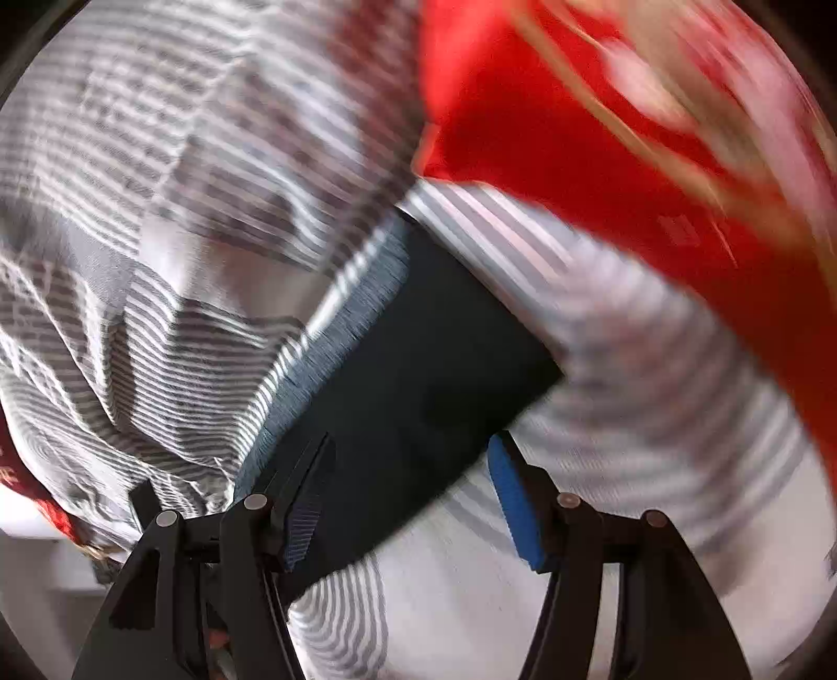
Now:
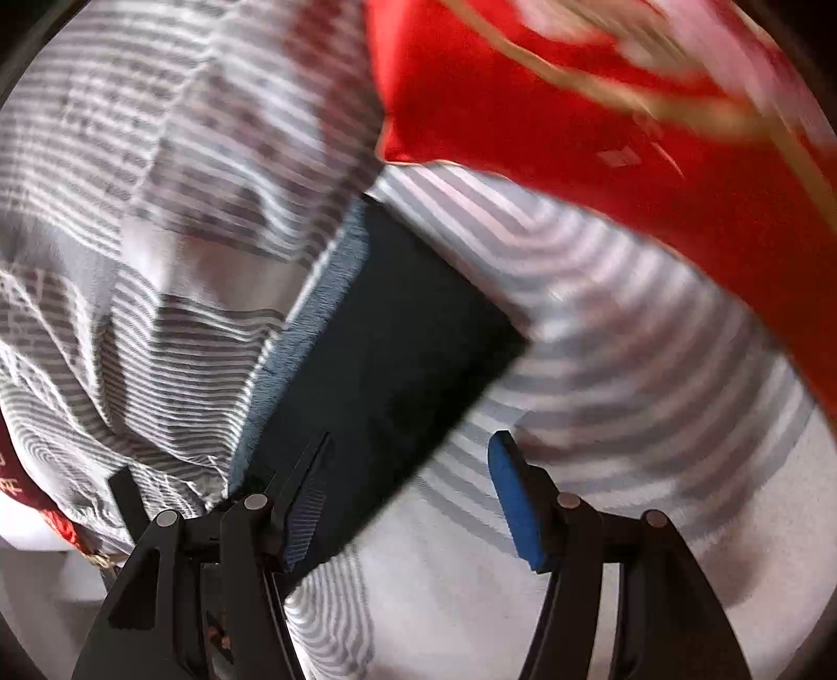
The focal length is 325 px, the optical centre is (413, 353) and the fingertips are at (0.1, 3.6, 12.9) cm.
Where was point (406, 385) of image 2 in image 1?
[438, 405]
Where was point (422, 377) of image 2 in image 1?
[456, 398]
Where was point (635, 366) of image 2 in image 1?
[660, 404]
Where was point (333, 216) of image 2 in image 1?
[362, 228]
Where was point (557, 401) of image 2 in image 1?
[588, 433]
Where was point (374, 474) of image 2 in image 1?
[405, 491]
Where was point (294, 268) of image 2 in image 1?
[319, 278]
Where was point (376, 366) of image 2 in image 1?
[409, 386]
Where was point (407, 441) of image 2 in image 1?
[439, 460]
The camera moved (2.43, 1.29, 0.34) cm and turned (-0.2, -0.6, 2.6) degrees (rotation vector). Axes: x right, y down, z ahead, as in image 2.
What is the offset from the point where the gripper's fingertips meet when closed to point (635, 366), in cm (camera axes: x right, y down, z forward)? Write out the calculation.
Match in image 1: (660, 404)
Lens distortion: too large to triangulate
Depth ≈ 11.2 cm
Right of the camera ≈ 9.3 cm
Down from the camera ≈ 0.5 cm
Offset = (right, down, depth) − fingertips = (9.3, 0.5, 11.2) − (0.1, 3.6, 12.9) = (9.2, -3.1, -1.7) cm
Would closing now pinch that exact spot? no
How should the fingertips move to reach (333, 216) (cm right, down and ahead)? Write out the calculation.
Match in image 1: (362, 228)
Lens distortion: too large to triangulate
Depth ≈ 24.7 cm
Right of the camera ≈ -6.6 cm
Down from the camera ≈ -11.4 cm
Offset = (right, down, depth) − fingertips = (-6.6, -11.4, 24.7) − (0.1, 3.6, 12.9) = (-6.7, -15.0, 11.8) cm
Would closing now pinch that exact spot? no
